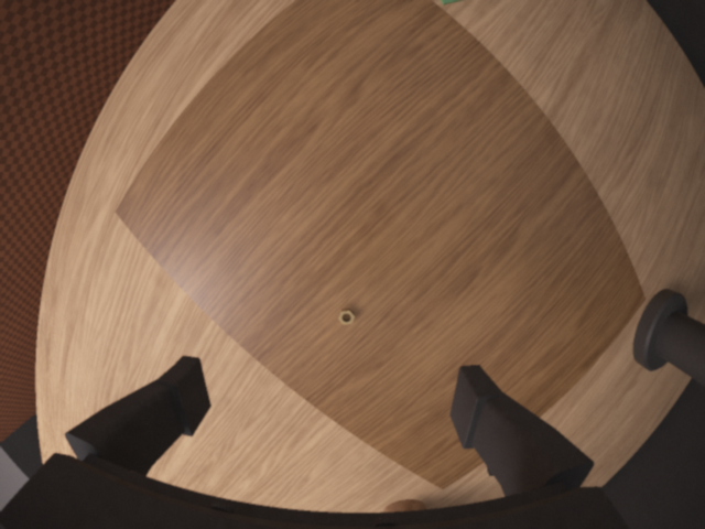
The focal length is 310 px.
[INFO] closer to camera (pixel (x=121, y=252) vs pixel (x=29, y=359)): Pixel (x=121, y=252)
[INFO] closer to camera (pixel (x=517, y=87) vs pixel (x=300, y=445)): Pixel (x=517, y=87)
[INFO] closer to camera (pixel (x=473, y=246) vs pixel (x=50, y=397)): Pixel (x=473, y=246)
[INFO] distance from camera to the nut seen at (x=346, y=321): 20.9 centimetres
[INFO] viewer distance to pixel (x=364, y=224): 19.9 centimetres
